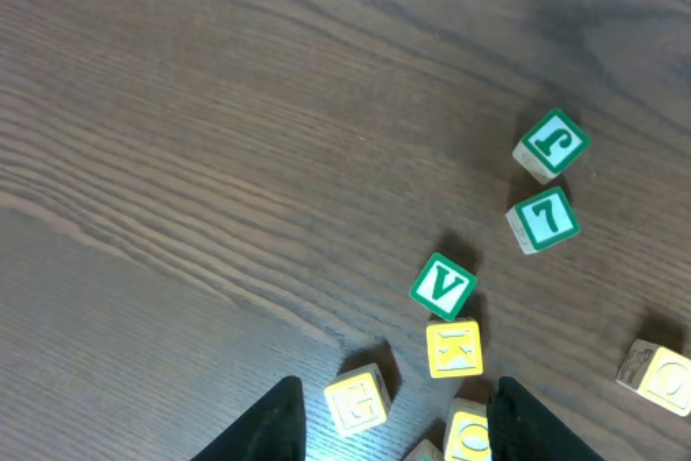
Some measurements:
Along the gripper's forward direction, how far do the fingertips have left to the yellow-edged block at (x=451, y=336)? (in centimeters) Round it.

14 centimeters

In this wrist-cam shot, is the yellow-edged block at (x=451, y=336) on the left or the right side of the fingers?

Right

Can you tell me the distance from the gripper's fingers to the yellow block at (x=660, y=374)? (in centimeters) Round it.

21 centimeters

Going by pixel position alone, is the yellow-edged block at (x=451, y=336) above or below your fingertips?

Above

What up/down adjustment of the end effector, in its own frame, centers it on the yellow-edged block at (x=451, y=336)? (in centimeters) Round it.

9 centimeters down

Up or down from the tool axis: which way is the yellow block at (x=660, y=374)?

Down

